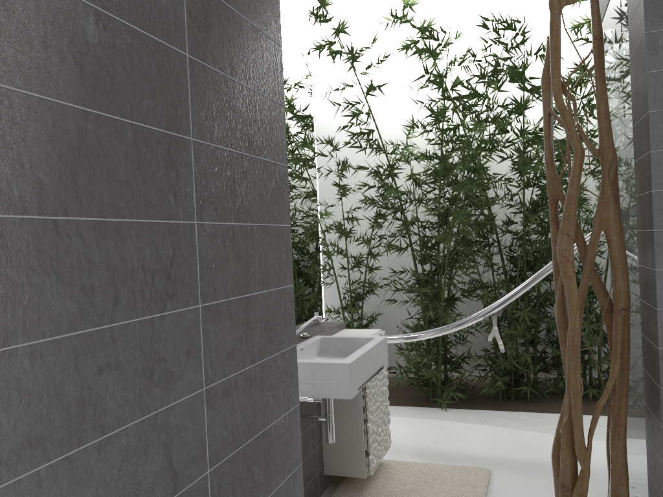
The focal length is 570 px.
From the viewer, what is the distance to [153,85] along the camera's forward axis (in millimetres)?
826

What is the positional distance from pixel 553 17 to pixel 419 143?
14.0 ft

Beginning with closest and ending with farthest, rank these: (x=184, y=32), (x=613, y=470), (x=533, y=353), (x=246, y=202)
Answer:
(x=184, y=32) → (x=246, y=202) → (x=613, y=470) → (x=533, y=353)

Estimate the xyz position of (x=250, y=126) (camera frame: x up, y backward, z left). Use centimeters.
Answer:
(24, -111, 16)

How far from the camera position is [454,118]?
618 centimetres

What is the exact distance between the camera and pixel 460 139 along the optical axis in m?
5.24

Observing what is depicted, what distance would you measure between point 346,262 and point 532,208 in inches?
86.0

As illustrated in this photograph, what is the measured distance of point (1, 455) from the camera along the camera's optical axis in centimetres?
57

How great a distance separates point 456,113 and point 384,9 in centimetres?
145

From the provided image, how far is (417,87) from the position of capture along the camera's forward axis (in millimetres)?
6296

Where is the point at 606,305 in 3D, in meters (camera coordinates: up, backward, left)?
(-0.21, -2.12, -1.02)

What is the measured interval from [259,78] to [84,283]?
25.0 inches

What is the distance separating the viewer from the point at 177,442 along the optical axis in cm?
84

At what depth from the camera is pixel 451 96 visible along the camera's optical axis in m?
6.18

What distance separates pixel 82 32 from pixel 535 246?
5.13 metres

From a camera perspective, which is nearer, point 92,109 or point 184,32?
point 92,109

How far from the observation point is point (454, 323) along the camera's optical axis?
3844mm

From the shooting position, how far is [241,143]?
3.53 feet

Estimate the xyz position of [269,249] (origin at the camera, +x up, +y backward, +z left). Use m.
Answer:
(0.00, -1.17, 0.13)

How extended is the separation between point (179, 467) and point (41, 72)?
57 cm

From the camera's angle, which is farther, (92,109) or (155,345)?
(155,345)

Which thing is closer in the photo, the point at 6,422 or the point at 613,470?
the point at 6,422

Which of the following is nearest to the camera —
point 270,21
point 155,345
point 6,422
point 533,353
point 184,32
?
point 6,422
